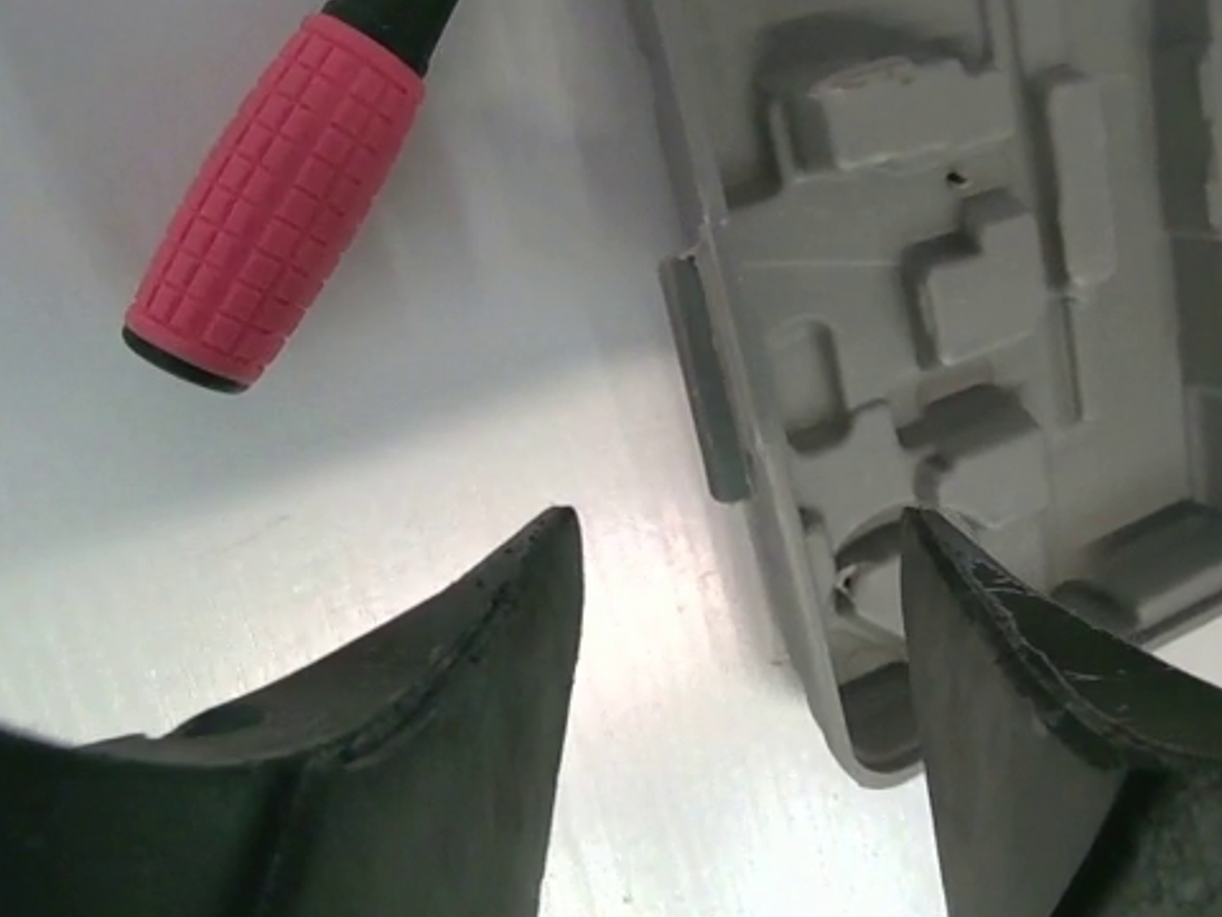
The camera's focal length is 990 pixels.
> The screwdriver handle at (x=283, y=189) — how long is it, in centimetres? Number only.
5.2
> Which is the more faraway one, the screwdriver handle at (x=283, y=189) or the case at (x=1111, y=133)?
case
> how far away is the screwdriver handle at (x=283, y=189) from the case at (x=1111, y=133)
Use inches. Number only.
6.2
